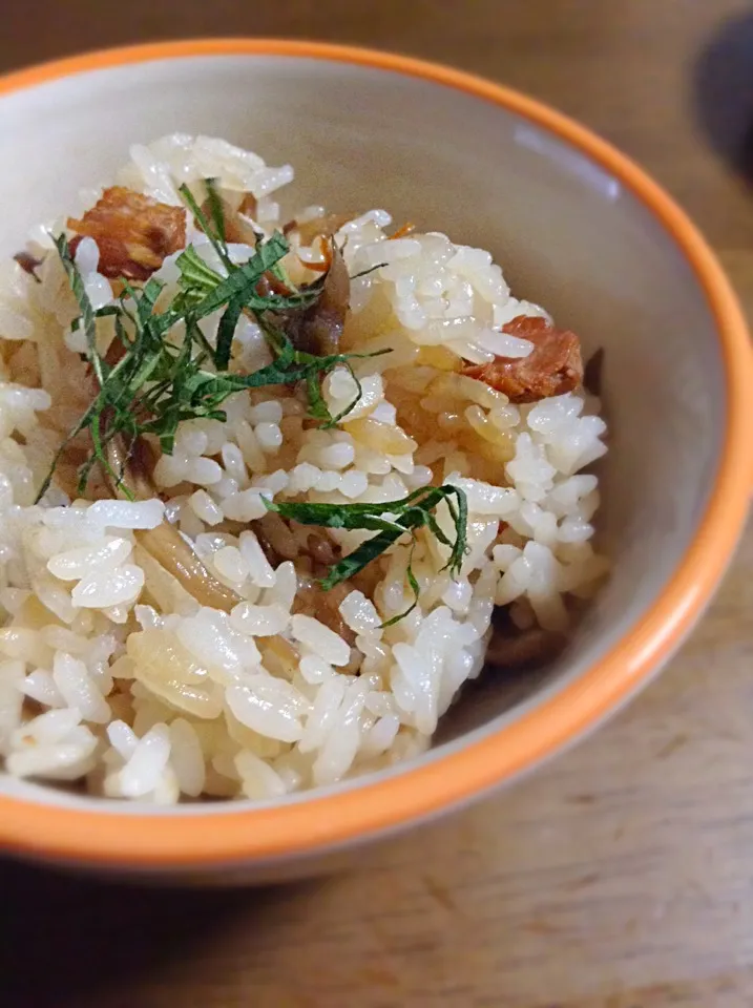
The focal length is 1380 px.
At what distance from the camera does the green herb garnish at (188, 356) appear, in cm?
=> 16.6
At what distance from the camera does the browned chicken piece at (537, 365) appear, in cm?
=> 17.5
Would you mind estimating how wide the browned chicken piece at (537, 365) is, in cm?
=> 1.5
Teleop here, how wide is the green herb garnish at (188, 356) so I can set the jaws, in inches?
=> 1.2
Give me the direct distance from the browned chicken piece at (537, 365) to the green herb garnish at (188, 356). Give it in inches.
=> 1.7
